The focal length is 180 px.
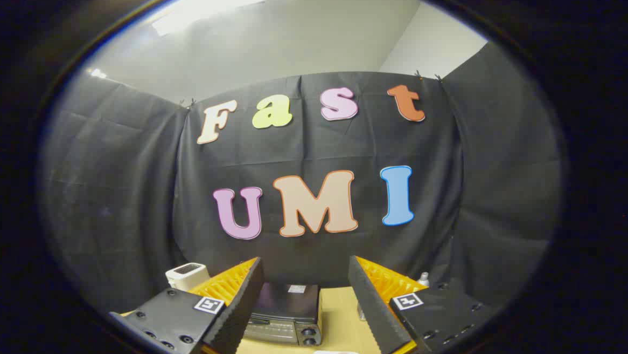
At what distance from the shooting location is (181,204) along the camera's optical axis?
2.697 ft

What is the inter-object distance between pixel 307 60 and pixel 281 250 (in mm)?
1262

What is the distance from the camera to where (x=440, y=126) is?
0.742m

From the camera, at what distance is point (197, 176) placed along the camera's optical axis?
85.6 cm

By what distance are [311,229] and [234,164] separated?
53.1 centimetres

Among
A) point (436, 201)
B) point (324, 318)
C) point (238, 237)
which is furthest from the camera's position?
point (238, 237)

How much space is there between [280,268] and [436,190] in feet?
2.830

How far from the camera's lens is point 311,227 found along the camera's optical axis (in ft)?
2.417

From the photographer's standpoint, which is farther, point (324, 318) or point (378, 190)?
point (378, 190)

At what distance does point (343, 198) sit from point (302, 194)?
0.590 feet

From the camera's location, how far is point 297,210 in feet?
2.465

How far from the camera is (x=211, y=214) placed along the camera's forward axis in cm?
80.5

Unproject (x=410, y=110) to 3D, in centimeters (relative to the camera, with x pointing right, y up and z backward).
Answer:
(51.4, 41.2, -77.8)

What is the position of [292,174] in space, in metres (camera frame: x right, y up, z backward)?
(-0.094, 0.013, -0.782)

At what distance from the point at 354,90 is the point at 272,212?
2.719 ft

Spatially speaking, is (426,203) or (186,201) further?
(186,201)

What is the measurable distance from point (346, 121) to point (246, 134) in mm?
514

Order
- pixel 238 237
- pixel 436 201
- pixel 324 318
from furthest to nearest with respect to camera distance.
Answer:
pixel 238 237
pixel 436 201
pixel 324 318

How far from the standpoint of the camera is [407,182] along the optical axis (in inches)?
28.68

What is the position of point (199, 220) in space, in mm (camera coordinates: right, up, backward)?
(-638, -266, -806)

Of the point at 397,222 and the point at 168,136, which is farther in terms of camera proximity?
the point at 168,136

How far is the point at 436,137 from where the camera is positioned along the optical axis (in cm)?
73.8

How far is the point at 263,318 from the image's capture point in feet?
0.941
